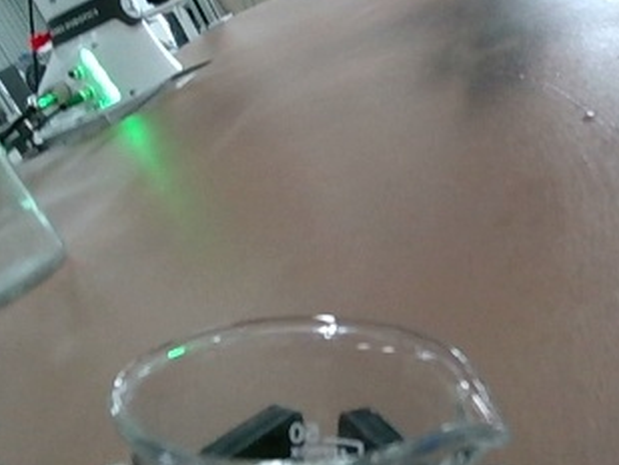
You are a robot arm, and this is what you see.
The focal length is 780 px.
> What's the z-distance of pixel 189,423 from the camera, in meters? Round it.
0.20 m
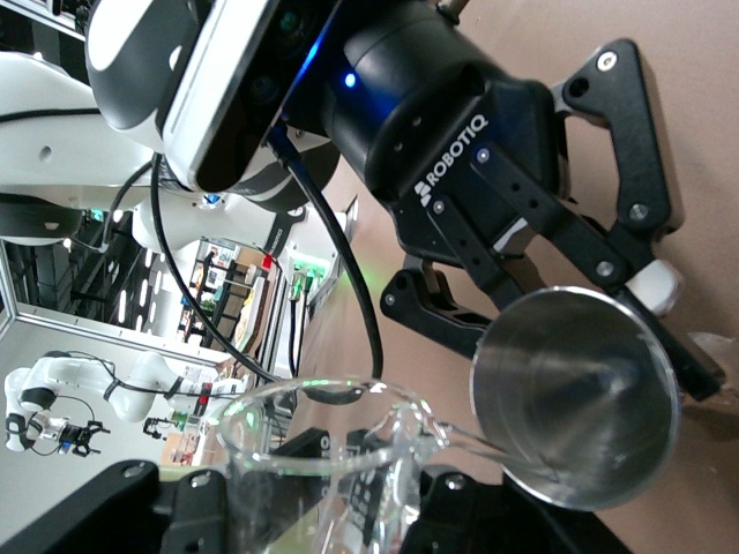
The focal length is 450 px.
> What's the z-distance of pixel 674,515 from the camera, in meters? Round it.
0.20 m
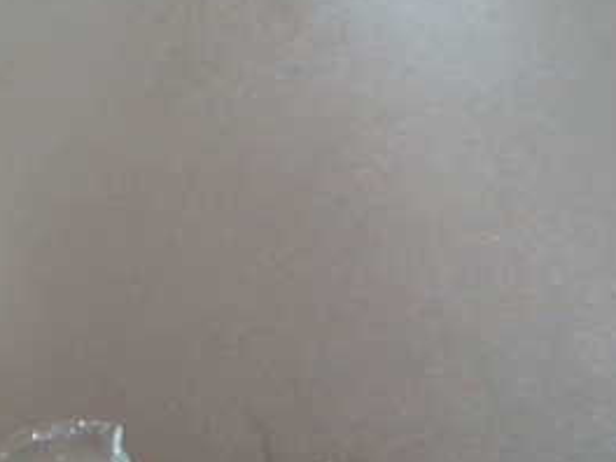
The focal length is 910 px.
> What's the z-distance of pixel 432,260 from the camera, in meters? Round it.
0.27 m
